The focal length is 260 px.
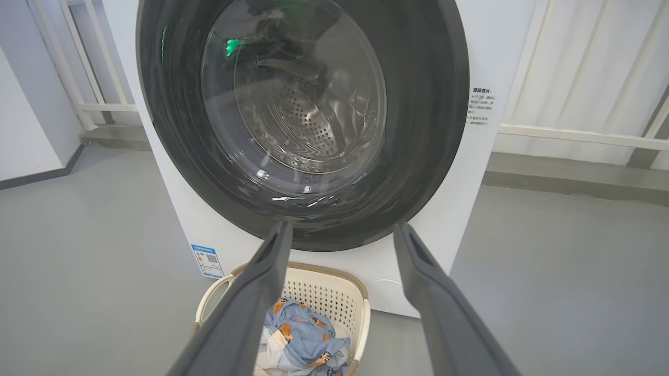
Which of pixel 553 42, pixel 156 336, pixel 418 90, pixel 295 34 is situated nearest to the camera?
pixel 418 90

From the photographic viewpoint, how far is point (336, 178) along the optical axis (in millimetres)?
440

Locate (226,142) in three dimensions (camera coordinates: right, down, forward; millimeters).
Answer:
(-180, -74, 437)

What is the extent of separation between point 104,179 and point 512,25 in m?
1.465

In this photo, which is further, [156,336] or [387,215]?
[156,336]

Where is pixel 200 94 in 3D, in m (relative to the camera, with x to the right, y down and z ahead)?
(-0.202, -0.141, 0.397)

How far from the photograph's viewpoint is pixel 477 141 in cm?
33.9

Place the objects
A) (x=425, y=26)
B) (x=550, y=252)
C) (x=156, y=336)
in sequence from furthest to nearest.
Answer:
(x=550, y=252) > (x=156, y=336) > (x=425, y=26)

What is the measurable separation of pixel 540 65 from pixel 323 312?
1.155 metres

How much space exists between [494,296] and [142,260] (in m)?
0.925

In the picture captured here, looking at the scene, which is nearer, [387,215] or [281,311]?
[387,215]

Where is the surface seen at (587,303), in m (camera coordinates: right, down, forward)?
(0.614, 0.284, 0.596)

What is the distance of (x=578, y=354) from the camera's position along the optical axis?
492 mm

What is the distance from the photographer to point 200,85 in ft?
1.280

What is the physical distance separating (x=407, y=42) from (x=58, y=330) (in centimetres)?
85.4

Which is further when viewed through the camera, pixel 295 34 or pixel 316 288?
pixel 316 288

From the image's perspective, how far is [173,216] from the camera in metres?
0.883

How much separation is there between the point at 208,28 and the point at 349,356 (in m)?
0.548

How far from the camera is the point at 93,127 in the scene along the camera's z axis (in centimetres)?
143.8

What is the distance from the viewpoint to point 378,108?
1.179 feet

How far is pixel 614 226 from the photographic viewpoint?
2.805ft

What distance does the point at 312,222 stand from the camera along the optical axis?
426mm

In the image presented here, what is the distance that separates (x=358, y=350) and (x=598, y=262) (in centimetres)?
79.7
